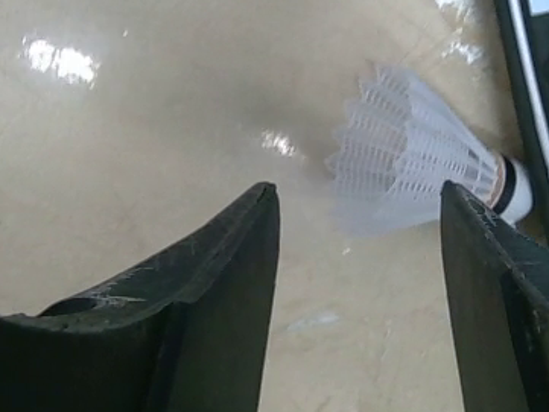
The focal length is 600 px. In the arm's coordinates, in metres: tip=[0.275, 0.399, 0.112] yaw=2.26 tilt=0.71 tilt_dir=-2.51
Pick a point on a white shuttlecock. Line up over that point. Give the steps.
White shuttlecock: at (402, 129)
Where the gripper would land: (350, 128)
Error right in the picture ≈ 0.021 m
Error up in the picture ≈ 0.001 m
Picture right, in the arm's axes = (cos(yaw), sin(yaw)) = (cos(2.26), sin(2.26)) = (-0.636, 0.772)
Picture up, in the arm's axes = (-sin(yaw), cos(yaw)) = (-0.772, -0.636)
Move = error right × picture right + error up × picture up = 0.021 × (-0.636, 0.772) + 0.001 × (-0.772, -0.636) = (-0.014, 0.016) m
Target = tip + move = (0.275, 0.399) + (-0.014, 0.016) = (0.261, 0.415) m
Distance to move = √((-0.014)² + 0.016²) = 0.021 m
Lined up before moving (within 0.02 m)? 0.021 ≥ 0.02, so no
